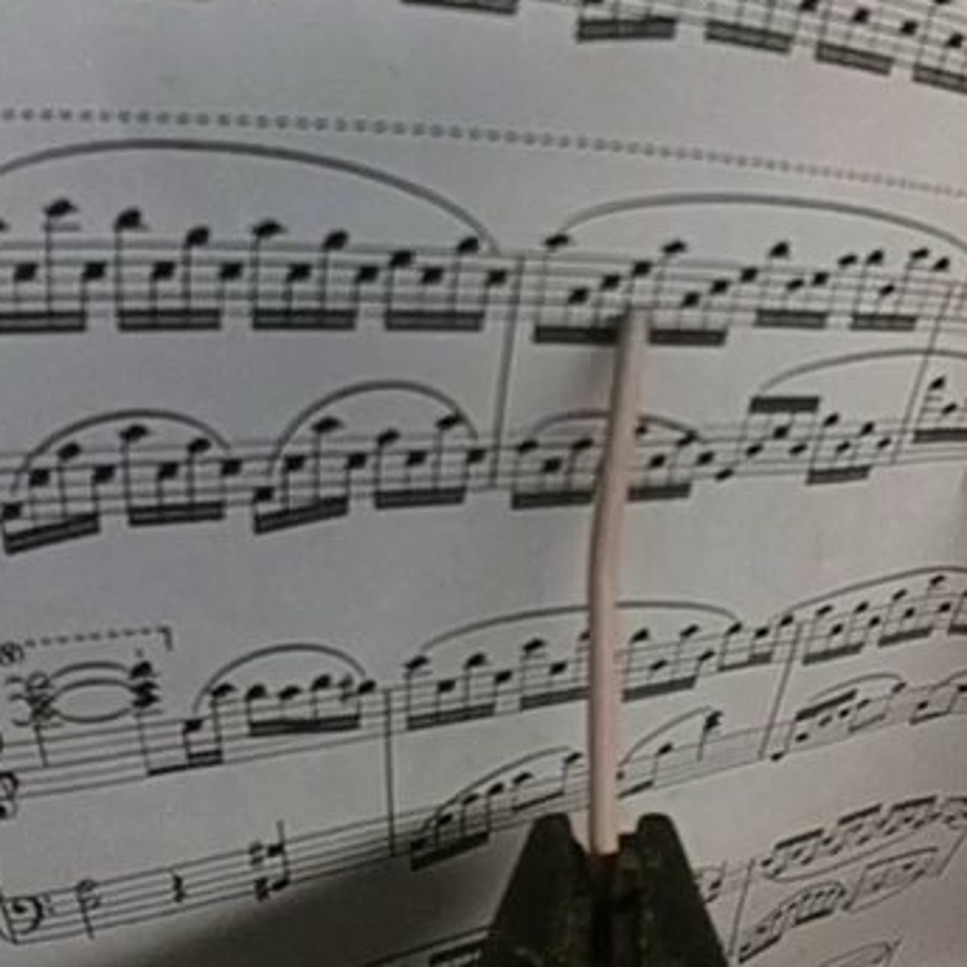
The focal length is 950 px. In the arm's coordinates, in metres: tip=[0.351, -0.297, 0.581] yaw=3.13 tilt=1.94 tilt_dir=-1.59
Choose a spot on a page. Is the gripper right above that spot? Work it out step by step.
Page: at (375, 229)
Going straight down, the gripper lands at: (601, 859)
Gap right in the image ≈ -0.015 m
Gap up in the image ≈ -0.022 m (as if seen from straight overhead; perspective puts the point's pixel above the landing spot)
Image right, in the arm's axes = (cos(yaw), sin(yaw)) = (cos(3.13), sin(3.13)) = (-1.000, 0.012)
Image up, in the arm's axes = (-sin(yaw), cos(yaw)) = (-0.012, -1.000)
Move = gap right × image right + gap up × image up = -0.015 × (-1.000, 0.012) + (-0.022) × (-0.012, -1.000) = (0.015, 0.022) m
Goal = tip + move = (0.351, -0.297) + (0.015, 0.022) = (0.366, -0.275) m
Distance to move = √(0.015² + 0.022²) = 0.027 m
Lined up (within 0.02 m)? 0.027 ≥ 0.02, so no
